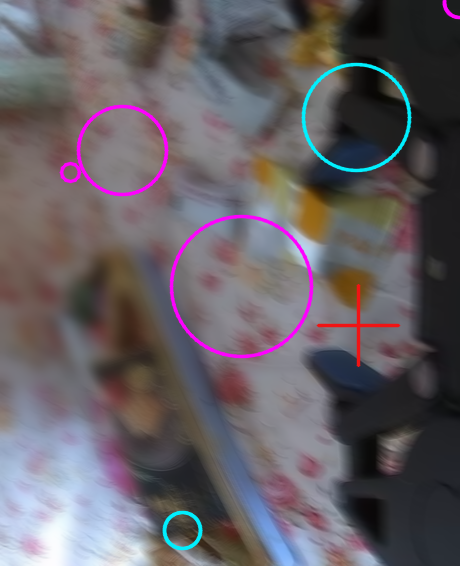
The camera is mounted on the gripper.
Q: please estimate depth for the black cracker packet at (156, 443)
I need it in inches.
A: 8.8 in.
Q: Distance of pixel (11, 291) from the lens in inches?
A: 13.6 in.
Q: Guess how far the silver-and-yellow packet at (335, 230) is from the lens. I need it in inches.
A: 5.5 in.
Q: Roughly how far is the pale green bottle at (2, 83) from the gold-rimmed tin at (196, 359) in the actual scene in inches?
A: 14.6 in.
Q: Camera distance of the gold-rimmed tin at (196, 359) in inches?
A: 9.5 in.
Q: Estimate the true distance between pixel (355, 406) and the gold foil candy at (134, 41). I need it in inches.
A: 10.6 in.
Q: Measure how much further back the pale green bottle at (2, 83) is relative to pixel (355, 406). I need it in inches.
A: 9.1 in.
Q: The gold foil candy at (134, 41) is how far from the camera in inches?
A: 8.8 in.
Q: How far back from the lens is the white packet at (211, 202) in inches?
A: 7.8 in.
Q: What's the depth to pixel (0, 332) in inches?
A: 12.7 in.
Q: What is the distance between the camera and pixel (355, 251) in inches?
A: 5.8 in.
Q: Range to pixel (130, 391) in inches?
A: 9.2 in.
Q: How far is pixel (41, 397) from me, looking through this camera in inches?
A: 13.5 in.
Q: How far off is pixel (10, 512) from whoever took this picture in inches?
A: 10.3 in.
